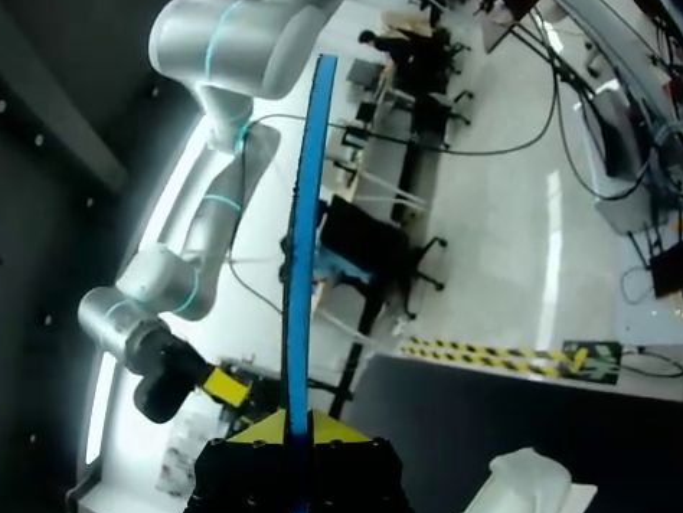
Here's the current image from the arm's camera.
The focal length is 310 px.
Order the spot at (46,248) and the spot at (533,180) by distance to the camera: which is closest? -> the spot at (533,180)
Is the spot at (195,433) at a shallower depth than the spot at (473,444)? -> no
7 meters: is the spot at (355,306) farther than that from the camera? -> no
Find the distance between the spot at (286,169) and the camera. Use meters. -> 3.40 meters
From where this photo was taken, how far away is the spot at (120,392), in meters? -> 2.45 meters
